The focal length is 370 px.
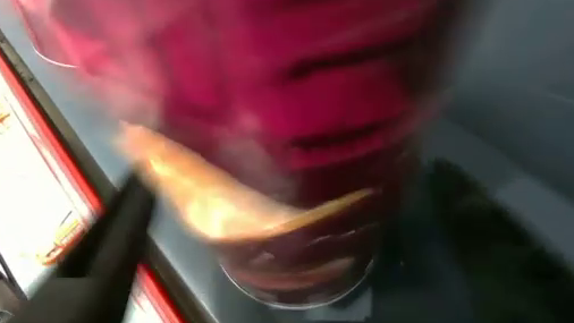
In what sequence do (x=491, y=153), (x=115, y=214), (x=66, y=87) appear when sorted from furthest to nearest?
(x=66, y=87), (x=491, y=153), (x=115, y=214)

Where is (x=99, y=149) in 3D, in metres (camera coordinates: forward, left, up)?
(0.183, 0.095, 0.006)

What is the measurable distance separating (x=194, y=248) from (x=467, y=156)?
0.125 meters

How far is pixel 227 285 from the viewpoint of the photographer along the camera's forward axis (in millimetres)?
146

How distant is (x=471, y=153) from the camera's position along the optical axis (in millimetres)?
164

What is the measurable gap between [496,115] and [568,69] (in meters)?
0.044

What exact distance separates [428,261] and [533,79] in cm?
10.5

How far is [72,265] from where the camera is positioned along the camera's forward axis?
78 mm

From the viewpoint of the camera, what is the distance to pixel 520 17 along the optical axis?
19.9 centimetres

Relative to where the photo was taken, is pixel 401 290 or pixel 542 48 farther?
pixel 542 48

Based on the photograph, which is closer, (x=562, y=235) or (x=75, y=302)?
(x=75, y=302)

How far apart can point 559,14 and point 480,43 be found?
44 millimetres

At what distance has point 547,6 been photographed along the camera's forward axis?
7.88 inches

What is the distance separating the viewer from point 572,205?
0.485 feet

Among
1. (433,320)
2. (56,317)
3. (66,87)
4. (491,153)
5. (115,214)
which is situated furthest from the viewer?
(66,87)

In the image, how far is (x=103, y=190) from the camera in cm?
17.2

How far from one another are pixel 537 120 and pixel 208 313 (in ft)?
0.538

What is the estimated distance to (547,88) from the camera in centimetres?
17.6

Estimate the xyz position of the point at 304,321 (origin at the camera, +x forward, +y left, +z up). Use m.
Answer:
(0.136, -0.006, -0.060)

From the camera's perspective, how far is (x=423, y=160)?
16.8 cm

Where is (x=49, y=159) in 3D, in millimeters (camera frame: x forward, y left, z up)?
(188, 125, 1)

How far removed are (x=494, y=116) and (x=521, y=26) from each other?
6.0cm
